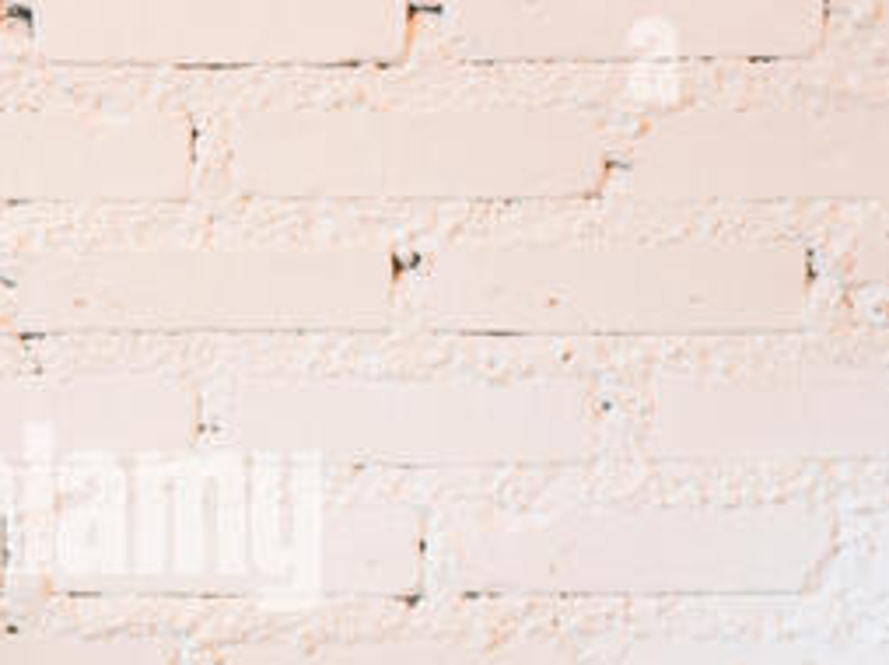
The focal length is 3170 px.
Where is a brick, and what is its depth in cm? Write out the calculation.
Position in the image: (638, 551)
Opposite edges: (442, 551), (831, 547)
Span in the image = √((831 - 442)² + (551 - 547)²) = 389 px
Physical span ≈ 22.2 cm
Depth = focal length × physical span / span in the image = 3170 × 22.2 / 389 = 180.9 cm
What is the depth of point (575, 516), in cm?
181.0
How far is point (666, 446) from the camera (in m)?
1.804
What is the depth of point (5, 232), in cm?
180.1
